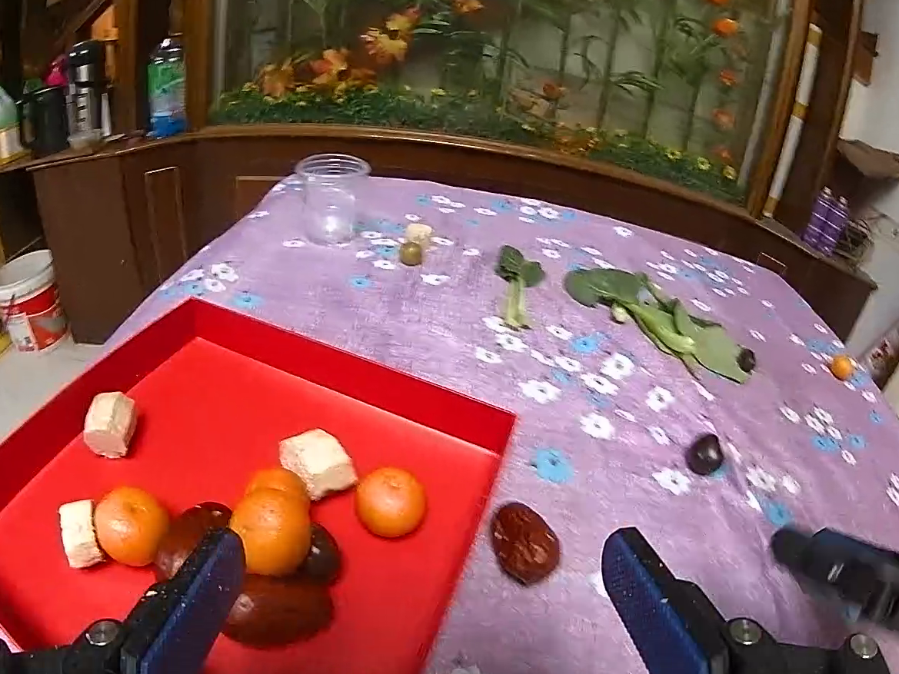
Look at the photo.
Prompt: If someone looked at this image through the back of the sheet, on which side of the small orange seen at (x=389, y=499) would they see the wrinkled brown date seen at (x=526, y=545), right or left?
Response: Left

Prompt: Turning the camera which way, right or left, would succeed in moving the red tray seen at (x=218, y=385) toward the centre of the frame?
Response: Left

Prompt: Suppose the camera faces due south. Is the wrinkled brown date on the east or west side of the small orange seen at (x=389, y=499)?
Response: West

